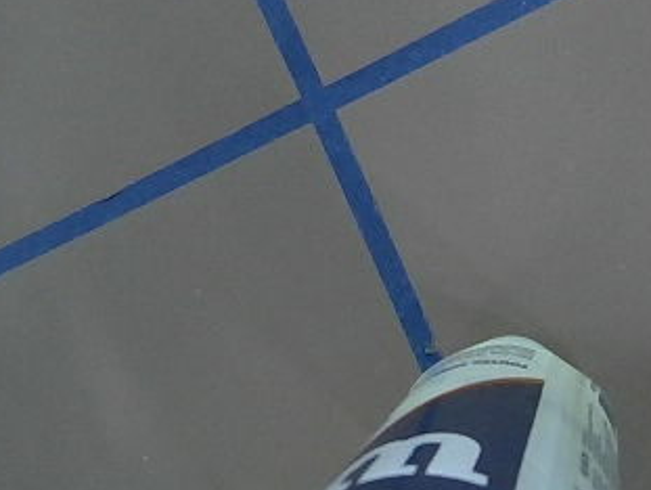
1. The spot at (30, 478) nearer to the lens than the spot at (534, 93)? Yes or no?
No
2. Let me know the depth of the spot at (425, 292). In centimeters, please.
About 36.7 cm
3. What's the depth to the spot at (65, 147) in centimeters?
About 39.8 cm
